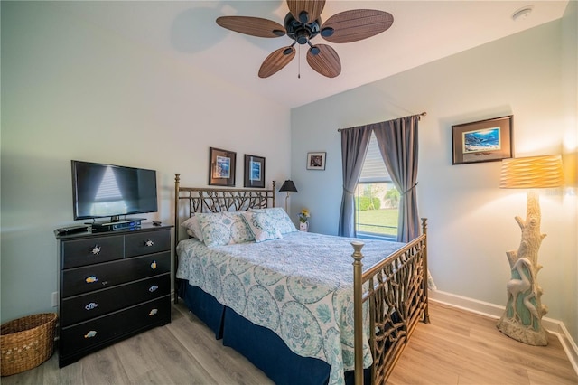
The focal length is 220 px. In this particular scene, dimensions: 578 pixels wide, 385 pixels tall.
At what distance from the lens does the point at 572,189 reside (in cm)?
183

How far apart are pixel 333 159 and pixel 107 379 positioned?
3439mm

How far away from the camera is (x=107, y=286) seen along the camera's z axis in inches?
69.7

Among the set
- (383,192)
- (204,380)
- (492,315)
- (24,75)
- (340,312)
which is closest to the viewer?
(340,312)

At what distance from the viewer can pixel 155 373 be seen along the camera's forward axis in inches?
60.7

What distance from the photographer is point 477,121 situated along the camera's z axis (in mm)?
2389

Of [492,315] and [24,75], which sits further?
[492,315]

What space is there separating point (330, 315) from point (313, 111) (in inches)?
135

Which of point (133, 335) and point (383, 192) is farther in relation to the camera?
point (383, 192)

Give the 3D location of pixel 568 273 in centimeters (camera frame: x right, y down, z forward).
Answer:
(247, 72, 191)

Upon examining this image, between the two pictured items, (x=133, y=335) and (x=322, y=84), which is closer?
(x=133, y=335)

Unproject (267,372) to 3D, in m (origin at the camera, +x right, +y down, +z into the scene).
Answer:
(-0.15, 1.25, 1.49)

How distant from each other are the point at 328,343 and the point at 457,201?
2.35m

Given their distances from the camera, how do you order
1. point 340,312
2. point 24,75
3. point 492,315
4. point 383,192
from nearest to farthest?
point 340,312
point 24,75
point 492,315
point 383,192

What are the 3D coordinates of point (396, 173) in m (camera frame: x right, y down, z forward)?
(1.44, -0.25, 2.89)

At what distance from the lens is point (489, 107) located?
2.34m

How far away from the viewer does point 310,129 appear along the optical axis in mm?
3914

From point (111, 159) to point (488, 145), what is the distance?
12.9ft

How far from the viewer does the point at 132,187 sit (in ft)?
6.82

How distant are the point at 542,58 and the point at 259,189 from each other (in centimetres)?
358

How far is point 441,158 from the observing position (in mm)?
2635

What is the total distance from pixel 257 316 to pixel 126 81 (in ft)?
8.77

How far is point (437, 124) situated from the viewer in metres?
2.66
